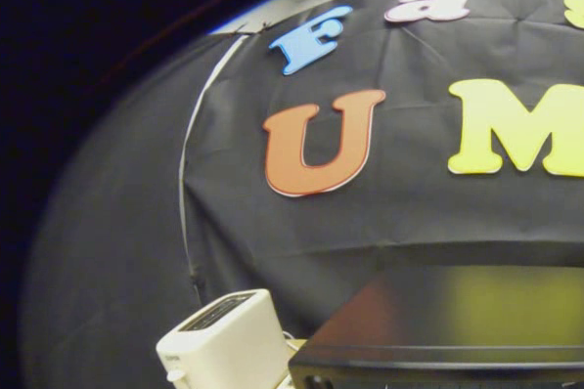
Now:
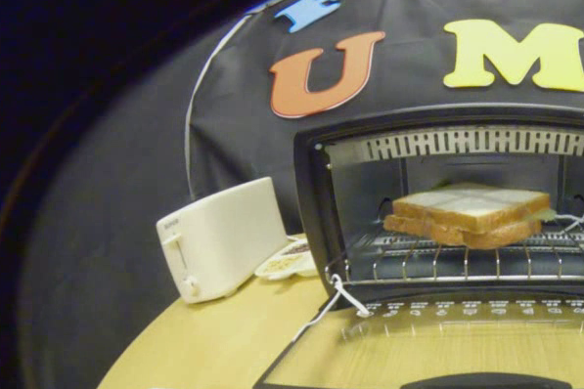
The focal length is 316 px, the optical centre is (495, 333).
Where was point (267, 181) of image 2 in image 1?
[264, 296]
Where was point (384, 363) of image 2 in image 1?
out of view
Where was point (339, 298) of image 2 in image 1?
out of view
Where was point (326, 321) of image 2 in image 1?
out of view
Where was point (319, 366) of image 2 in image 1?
out of view
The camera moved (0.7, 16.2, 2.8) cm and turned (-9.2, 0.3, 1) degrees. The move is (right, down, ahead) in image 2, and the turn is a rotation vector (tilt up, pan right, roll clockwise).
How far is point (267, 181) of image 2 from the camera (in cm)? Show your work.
Match in image 1: (264, 296)
Lens distortion: too large to triangulate
Estimated depth ≈ 34.0 cm
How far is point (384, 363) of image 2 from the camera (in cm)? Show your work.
Match in image 1: out of view, so can't triangulate
Estimated depth ≈ 20.4 cm
